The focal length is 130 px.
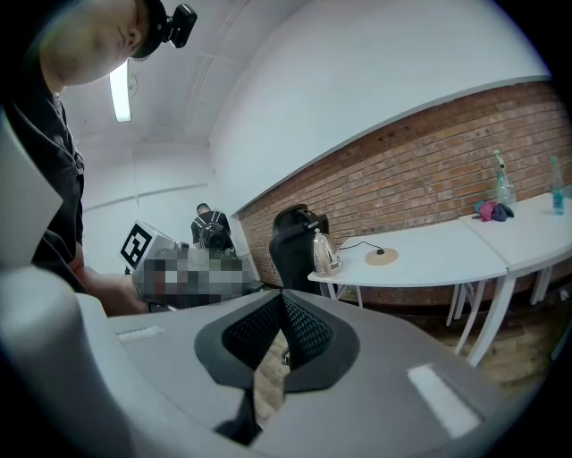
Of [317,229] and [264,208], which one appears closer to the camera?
[317,229]

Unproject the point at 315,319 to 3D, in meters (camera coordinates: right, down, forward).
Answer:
(0.017, 0.054, 0.065)

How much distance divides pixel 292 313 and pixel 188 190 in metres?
2.750

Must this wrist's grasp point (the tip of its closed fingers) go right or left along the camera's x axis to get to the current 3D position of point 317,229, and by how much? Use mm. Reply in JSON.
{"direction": "right", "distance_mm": 171}

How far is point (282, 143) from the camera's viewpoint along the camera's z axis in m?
1.162

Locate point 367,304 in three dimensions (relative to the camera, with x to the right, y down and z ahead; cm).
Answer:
(78.3, 76.2, 104.9)

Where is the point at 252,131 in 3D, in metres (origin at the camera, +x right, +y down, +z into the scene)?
(-0.385, -1.111, 1.418)

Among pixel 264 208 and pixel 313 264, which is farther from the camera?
pixel 264 208

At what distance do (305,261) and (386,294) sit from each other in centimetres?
85.2

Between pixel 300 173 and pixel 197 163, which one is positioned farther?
pixel 197 163

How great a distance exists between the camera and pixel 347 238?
1.094 meters

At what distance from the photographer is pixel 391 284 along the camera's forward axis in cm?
37.7

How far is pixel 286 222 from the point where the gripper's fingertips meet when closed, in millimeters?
669

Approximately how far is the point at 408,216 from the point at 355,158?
1.843ft

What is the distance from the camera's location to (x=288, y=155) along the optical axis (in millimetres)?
1155

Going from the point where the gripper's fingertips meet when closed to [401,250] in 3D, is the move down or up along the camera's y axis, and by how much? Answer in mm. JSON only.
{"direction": "down", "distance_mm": 80}

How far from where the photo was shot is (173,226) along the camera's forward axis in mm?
1842

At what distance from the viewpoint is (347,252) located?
31.50 inches

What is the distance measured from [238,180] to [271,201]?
66.8 centimetres

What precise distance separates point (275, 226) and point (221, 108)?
2.490 meters

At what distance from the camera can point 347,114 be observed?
71.4 cm

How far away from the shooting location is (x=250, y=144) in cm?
150.3

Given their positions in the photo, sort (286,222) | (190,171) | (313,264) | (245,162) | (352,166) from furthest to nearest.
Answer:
(190,171) → (245,162) → (352,166) → (286,222) → (313,264)

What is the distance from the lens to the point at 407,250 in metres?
0.518

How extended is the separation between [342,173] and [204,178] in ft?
8.182

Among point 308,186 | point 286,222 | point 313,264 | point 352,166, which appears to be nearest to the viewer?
point 313,264

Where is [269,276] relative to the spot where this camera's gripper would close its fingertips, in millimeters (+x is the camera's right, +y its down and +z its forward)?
(-254, 861, 2126)
